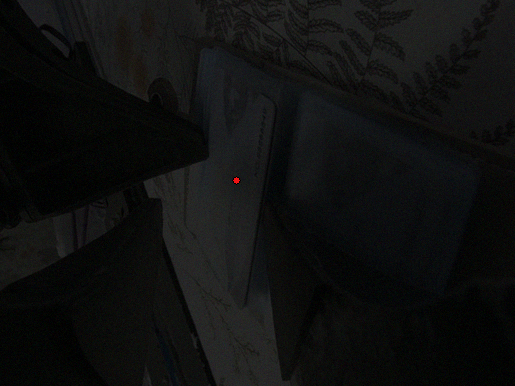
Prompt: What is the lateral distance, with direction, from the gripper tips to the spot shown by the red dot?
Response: 0.9cm to the right.

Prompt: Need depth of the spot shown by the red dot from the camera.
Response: 16.6cm.

